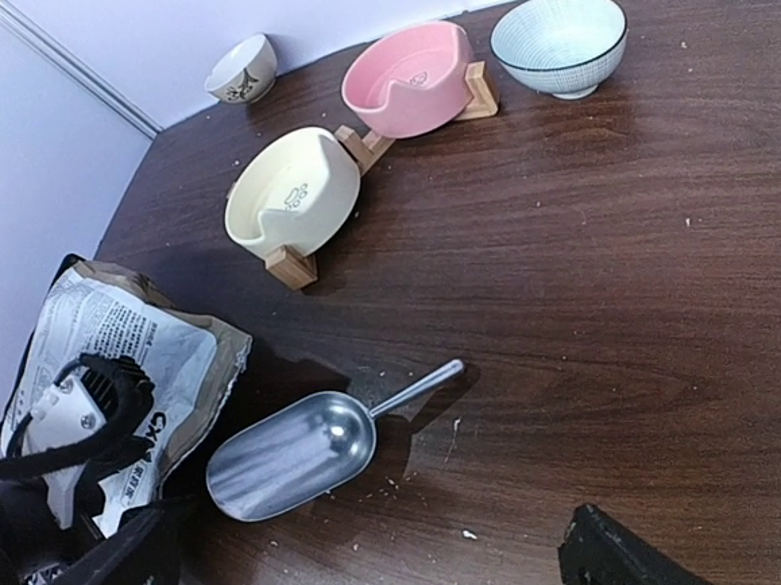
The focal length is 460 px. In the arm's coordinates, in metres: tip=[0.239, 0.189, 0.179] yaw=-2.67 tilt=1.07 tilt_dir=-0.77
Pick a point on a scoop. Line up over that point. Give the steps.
Scoop: pixel (312, 446)
Spot straight below the gripper: (529, 536)
Offset right in the picture ≈ -0.124 m
Offset up in the picture ≈ 0.067 m
Picture right, in the arm's axes = (cos(yaw), sin(yaw)) = (cos(-2.67), sin(-2.67)) = (-0.891, -0.454)
Picture up, in the arm's axes = (-sin(yaw), cos(yaw)) = (0.454, -0.891)
Move = offset right × picture right + offset up × picture up = -0.124 × (-0.891, -0.454) + 0.067 × (0.454, -0.891) = (0.141, -0.003) m
Target = tip + move = (0.239, 0.189) + (0.141, -0.003) = (0.380, 0.186) m
Length of the move = √(0.141² + (-0.003)²) = 0.141 m
Already lined up (within 0.02 m)? 0.141 ≥ 0.02, so no
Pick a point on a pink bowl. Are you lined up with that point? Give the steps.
Pink bowl: pixel (405, 89)
Spot straight below the gripper: (529, 536)
Offset right in the picture ≈ -0.017 m
Offset up in the picture ≈ 0.310 m
Picture right, in the arm's axes = (cos(yaw), sin(yaw)) = (cos(-2.67), sin(-2.67)) = (-0.891, -0.454)
Picture up, in the arm's axes = (-sin(yaw), cos(yaw)) = (0.454, -0.891)
Move = offset right × picture right + offset up × picture up = -0.017 × (-0.891, -0.454) + 0.310 × (0.454, -0.891) = (0.156, -0.268) m
Target = tip + move = (0.239, 0.189) + (0.156, -0.268) = (0.395, -0.079) m
Length of the move = √(0.156² + (-0.268)²) = 0.310 m
Lined up (within 0.02 m)? 0.310 ≥ 0.02, so no
